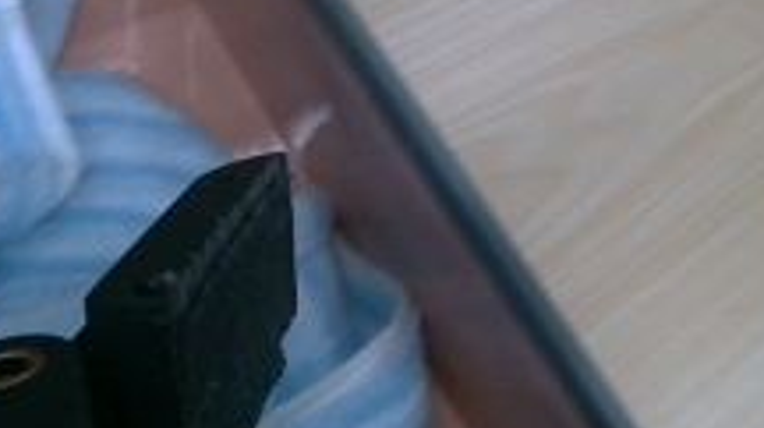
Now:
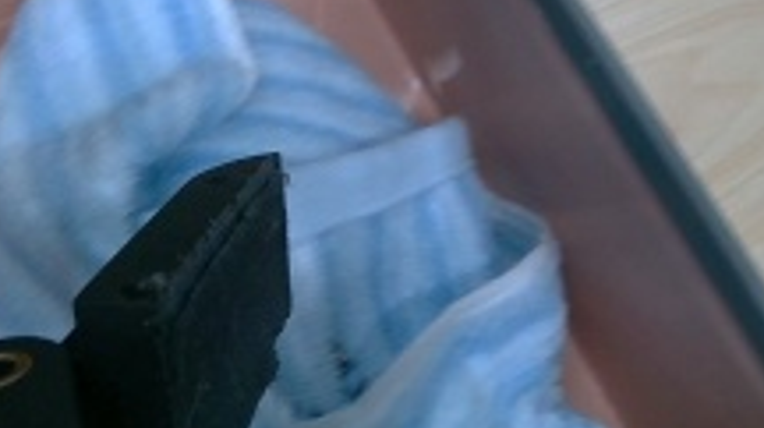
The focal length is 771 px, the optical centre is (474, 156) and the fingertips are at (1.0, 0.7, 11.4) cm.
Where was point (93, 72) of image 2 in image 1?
out of view
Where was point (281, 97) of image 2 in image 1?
[113, 185]
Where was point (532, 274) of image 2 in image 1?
[381, 356]
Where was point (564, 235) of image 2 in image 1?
[424, 302]
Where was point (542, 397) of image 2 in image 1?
out of view
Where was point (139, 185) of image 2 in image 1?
out of view
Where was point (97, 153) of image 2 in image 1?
out of view
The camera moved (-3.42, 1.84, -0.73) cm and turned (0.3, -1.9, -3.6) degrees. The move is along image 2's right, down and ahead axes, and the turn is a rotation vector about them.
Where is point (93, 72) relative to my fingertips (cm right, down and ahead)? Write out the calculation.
Same point in image 1: out of view, so can't triangulate
Estimated depth ≈ 18.3 cm
Right of the camera = (x - centre x) * depth / focal length = (93 - 474) * 18.3 / 771 = -9.0 cm
Down from the camera = (y - centre y) * depth / focal length = (72 - 156) * 18.3 / 771 = -2.0 cm
Offset = (right, down, depth) - fingertips = (-9.0, -2.0, 18.3) - (1.0, 0.7, 11.4) = (-10.0, -2.7, 6.9) cm
Between the fingers? no
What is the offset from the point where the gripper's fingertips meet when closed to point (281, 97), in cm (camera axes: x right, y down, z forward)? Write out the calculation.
Same point in image 1: (113, 185)
Lens distortion: small
Without the rotation = (113, 185) rotated by (-0.3, 1.9, 3.6) degrees = (142, 167)
Parallax in x = 142 - 281 = -139 px
Pixels from centre = 142 - 474 = -332 px
Depth = (focal length * move right - pixels from centre * move ahead) / parallax = (771 * (-3.42) - (-332) * (-0.73)) / (-139) = (-2636.82 - 242.36) / (-139) = -2879.18 / (-139) = 20.7 cm
Right of the camera = (x - centre x) * depth / focal length = (281 - 474) * 20.7 / 771 = -5.2 cm
Down from the camera = (y - centre y) * depth / focal length = (97 - 156) * 20.7 / 771 = -1.6 cm
Offset = (right, down, depth) - fingertips = (-5.2, -1.6, 20.7) - (1.0, 0.7, 11.4) = (-6.2, -2.3, 9.3) cm
Between the fingers? no
